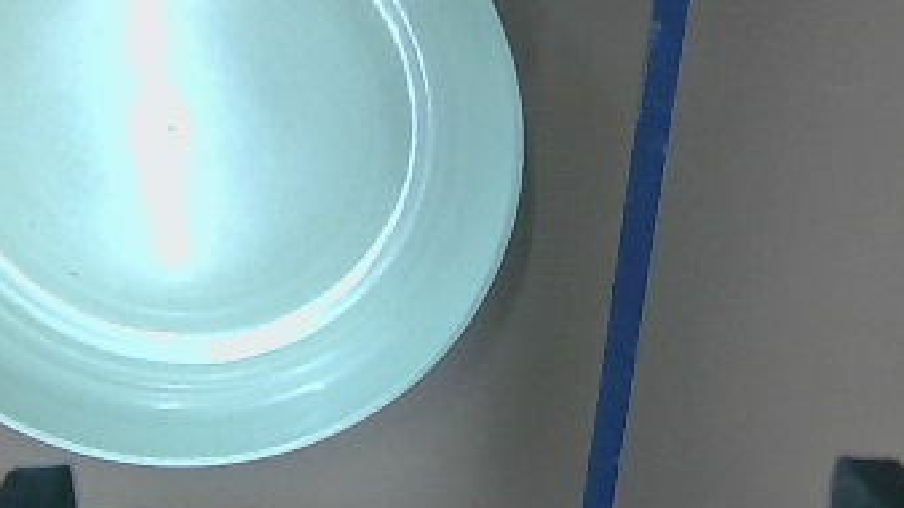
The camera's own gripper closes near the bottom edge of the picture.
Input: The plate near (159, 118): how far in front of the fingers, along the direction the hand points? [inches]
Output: Approximately 7.9 in
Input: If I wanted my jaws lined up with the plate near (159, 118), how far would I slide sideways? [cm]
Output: Left 7.3 cm
